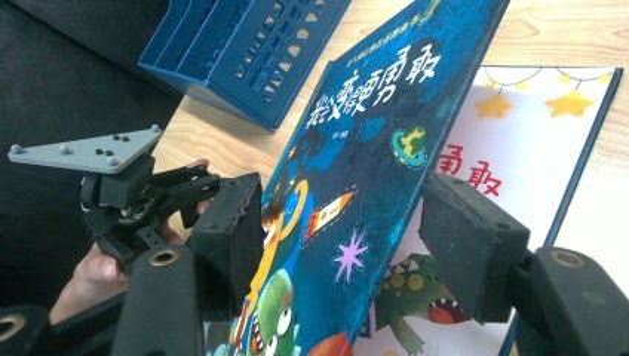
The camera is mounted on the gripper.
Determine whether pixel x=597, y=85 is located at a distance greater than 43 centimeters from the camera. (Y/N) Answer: N
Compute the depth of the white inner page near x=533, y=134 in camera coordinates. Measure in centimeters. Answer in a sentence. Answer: The camera sees the white inner page near x=533, y=134 at a depth of 18.7 centimeters.
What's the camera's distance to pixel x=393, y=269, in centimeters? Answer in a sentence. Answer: In this image, the depth of pixel x=393, y=269 is roughly 20.5 centimeters.
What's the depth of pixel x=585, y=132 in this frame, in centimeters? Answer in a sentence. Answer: Looking through the camera, pixel x=585, y=132 is about 17.2 centimeters away.
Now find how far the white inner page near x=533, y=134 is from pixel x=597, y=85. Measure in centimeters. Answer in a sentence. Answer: A string stretched from pixel x=597, y=85 to the white inner page near x=533, y=134 would measure 3.9 centimeters.
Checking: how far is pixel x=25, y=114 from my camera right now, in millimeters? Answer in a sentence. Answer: Pixel x=25, y=114 appears at a camera distance of 918 millimeters.
